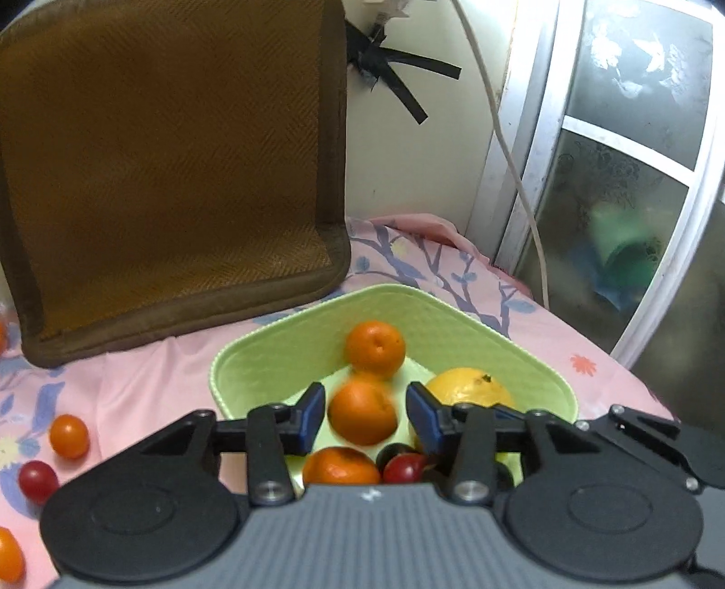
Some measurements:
light green tray pixel = (281, 335)
farther from camera (the spot at (275, 138) vs the yellow citrus at (469, 386)) = the spot at (275, 138)
camera depth of the spot at (90, 397) = 17.1 centimetres
depth to the blurred mandarin = 14.0 centimetres
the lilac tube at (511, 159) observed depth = lilac tube not visible
